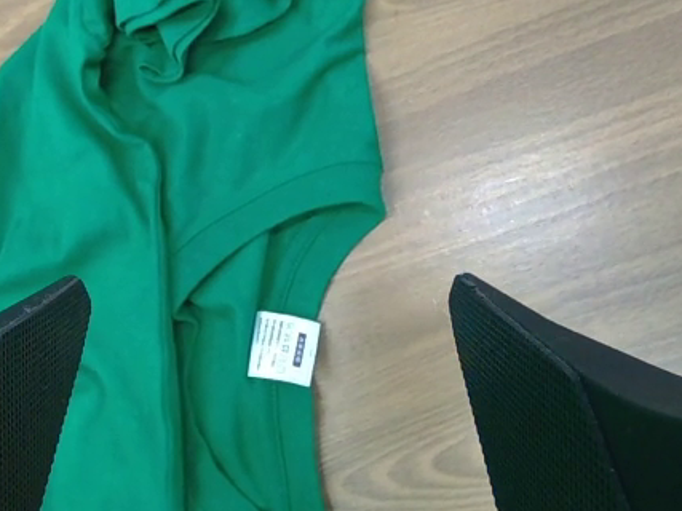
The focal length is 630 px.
(1) Is the breadth of the white label smaller than 2 cm?
Solution: no
(2) Estimate the camera's range to the white label. Report lengths in centimeters. Just the number.
Solution: 29
(3) In this picture, how far from the camera is the bunched sleeve? Report lengths in centimeters. Just the number.
Solution: 28
